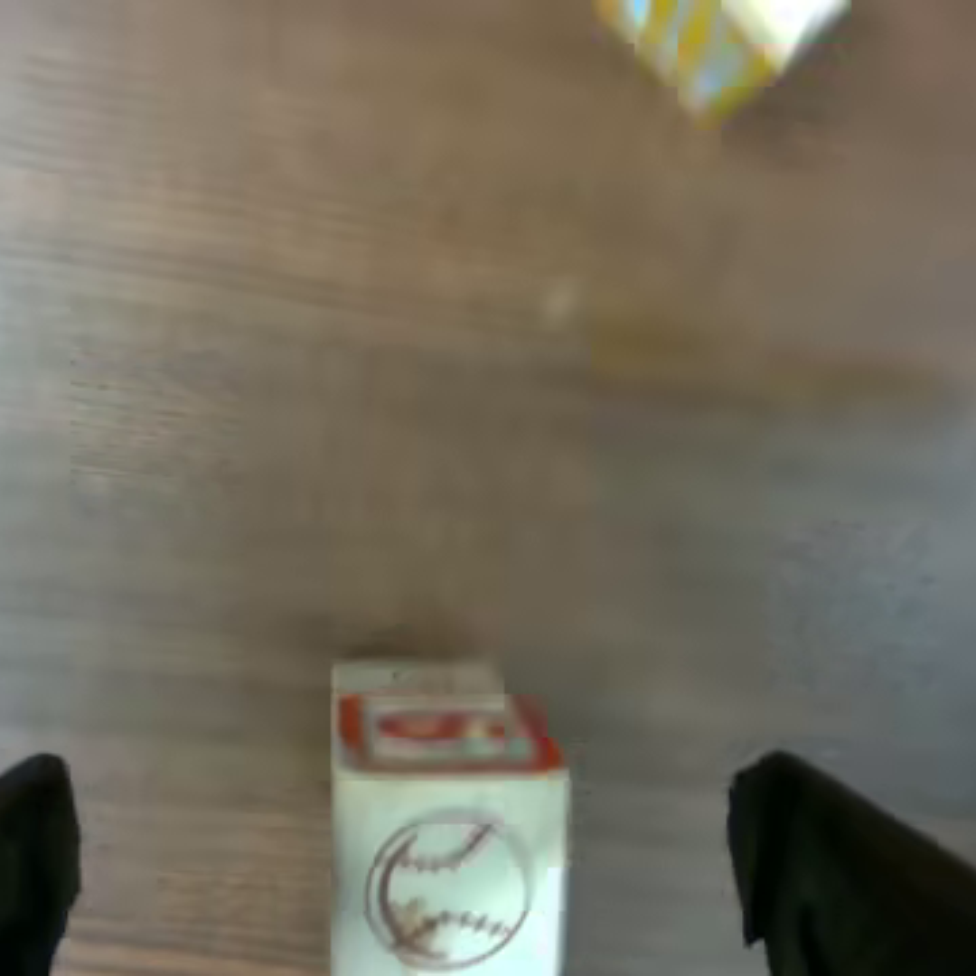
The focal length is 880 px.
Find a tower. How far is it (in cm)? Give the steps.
Pixel: (445, 839)
Edge pixels: (332, 816), (567, 816)
Size in the image = 567 - 332 = 235 px
Actual size ~ 2.9 cm
Distance from the camera = focal length * actual size / size in the image = 880 * 2.9 / 235 = 10.9 cm
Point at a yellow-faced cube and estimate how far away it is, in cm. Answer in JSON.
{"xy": [717, 42], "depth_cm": 13.9}
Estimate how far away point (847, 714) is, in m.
0.17
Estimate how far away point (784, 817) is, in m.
0.09
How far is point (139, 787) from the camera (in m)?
0.16
